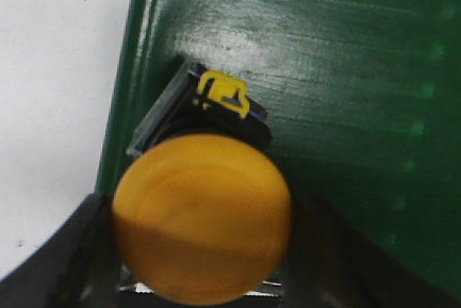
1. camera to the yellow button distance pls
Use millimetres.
From the viewpoint of this photo, the yellow button is 112 mm away.
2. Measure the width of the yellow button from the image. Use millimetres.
From the image, the width of the yellow button is estimated at 39 mm.
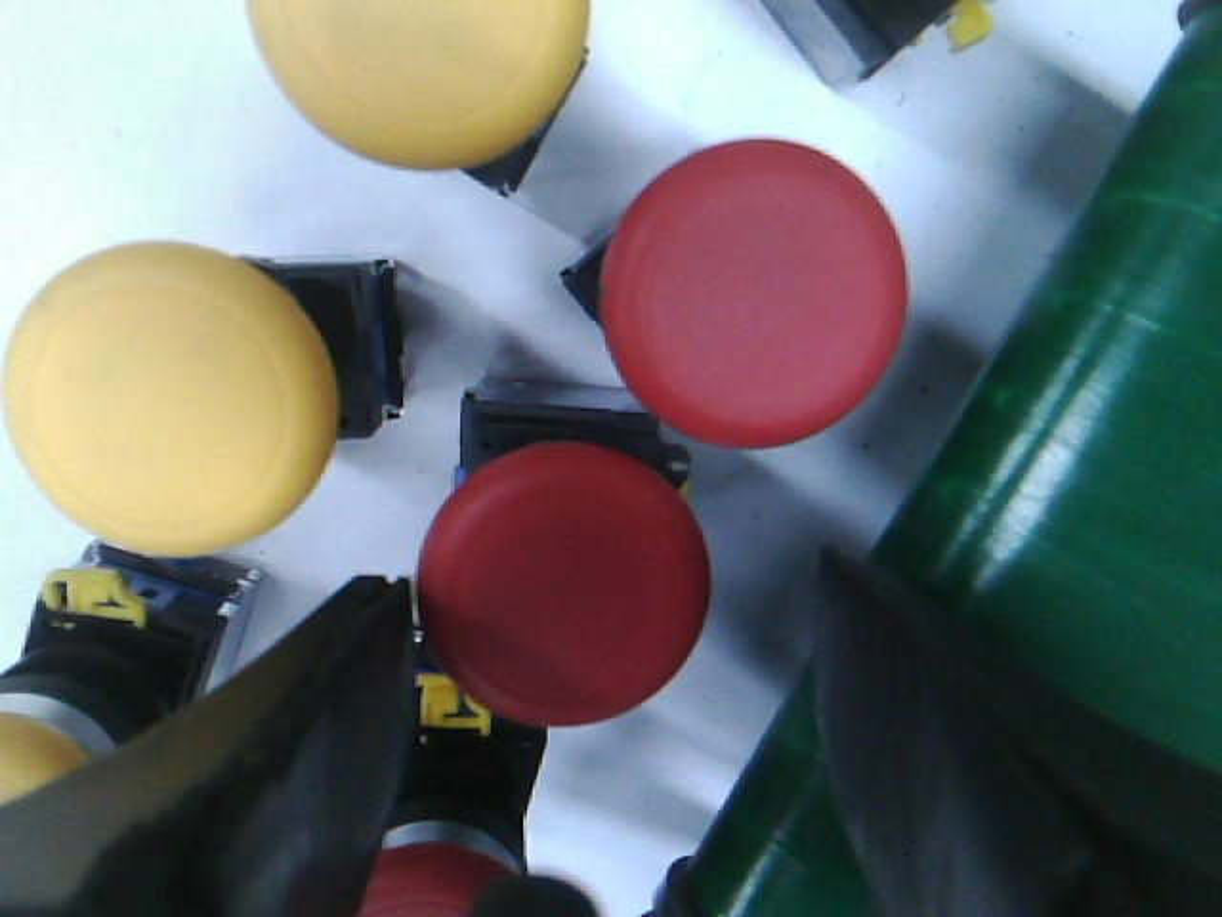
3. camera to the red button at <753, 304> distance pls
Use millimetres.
From the viewpoint of this photo, the red button at <753, 304> is 114 mm away.
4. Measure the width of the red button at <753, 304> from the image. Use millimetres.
From the image, the width of the red button at <753, 304> is estimated at 37 mm.
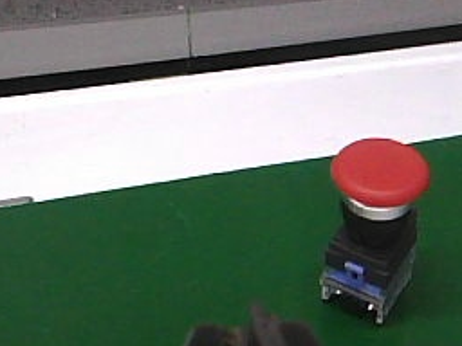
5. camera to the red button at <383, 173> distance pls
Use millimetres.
From the viewpoint of this photo, the red button at <383, 173> is 348 mm away.
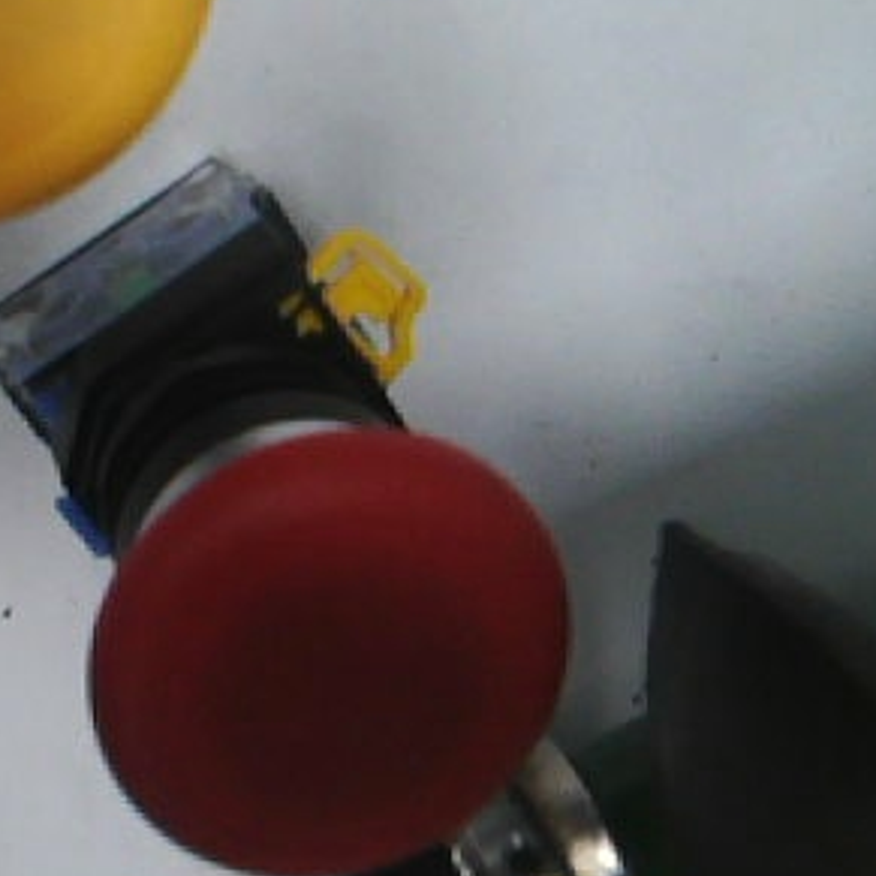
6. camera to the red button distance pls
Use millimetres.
From the viewpoint of this photo, the red button is 112 mm away.
